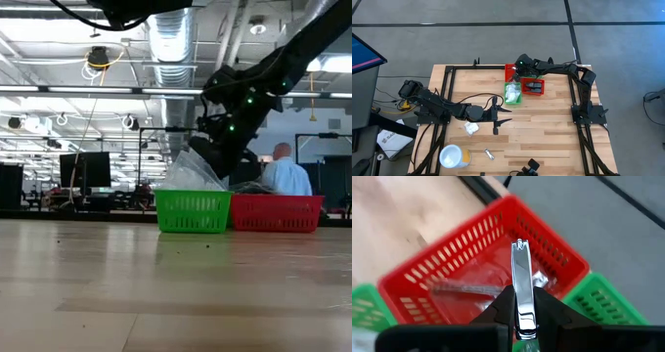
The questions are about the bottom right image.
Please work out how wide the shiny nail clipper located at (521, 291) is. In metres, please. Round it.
~0.01 metres
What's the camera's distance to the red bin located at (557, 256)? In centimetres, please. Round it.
~17 centimetres
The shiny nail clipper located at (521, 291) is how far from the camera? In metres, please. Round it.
~0.10 metres
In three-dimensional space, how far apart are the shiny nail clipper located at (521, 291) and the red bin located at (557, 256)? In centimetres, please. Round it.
~9 centimetres
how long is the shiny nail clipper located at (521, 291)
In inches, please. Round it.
~3 inches
